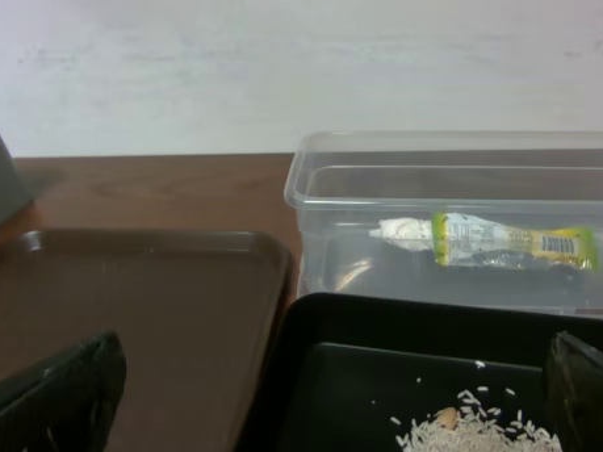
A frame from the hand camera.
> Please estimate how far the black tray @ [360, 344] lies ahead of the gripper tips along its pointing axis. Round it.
Close to 17 centimeters.
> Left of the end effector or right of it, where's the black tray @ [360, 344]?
That's right.
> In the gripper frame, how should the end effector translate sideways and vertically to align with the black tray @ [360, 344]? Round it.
You'd move 2 centimeters right and 14 centimeters down.
